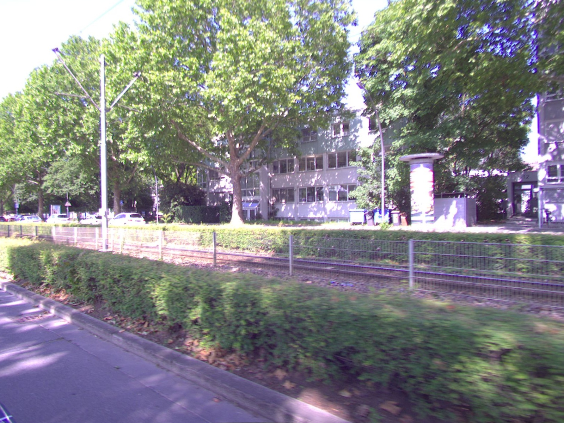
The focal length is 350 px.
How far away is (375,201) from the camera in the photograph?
84.3 feet

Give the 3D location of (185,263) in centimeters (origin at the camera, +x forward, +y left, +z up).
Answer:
(965, 270, -141)

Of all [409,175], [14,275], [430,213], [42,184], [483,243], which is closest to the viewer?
[14,275]

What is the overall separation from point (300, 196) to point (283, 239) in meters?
28.7

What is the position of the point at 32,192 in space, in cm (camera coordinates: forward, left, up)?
(5900, 4400, 333)

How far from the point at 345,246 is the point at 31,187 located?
65.0 metres

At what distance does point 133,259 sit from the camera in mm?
10690

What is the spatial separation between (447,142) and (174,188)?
2870 cm

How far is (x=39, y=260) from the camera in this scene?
6.07m

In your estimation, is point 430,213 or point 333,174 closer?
point 430,213

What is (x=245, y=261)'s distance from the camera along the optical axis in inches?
390

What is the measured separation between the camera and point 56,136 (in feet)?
118

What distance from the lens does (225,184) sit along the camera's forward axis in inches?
1827

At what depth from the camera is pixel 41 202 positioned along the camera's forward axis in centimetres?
5923

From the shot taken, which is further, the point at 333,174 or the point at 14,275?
the point at 333,174

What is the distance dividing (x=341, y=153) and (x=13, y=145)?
52776 mm

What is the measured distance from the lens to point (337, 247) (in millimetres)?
10581

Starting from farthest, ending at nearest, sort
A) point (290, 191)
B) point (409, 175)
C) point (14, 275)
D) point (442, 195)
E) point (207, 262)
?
point (290, 191) > point (442, 195) > point (409, 175) > point (207, 262) > point (14, 275)

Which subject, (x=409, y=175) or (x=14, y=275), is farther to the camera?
(x=409, y=175)

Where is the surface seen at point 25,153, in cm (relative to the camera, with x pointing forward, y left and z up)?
(5175, 3976, 883)

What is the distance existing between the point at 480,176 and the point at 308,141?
16370mm

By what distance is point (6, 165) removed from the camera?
168 feet

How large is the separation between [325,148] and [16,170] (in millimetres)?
48629
